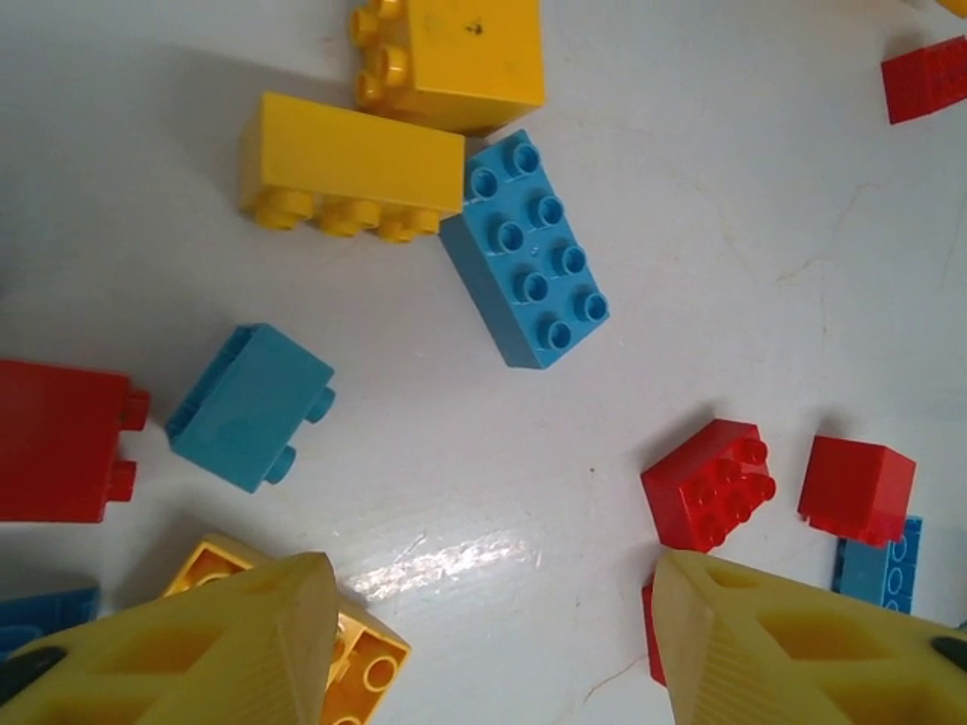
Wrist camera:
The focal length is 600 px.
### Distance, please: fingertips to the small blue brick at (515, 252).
About 97 mm.

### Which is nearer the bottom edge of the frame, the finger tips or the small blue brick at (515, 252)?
The finger tips.

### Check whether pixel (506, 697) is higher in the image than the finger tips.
No.

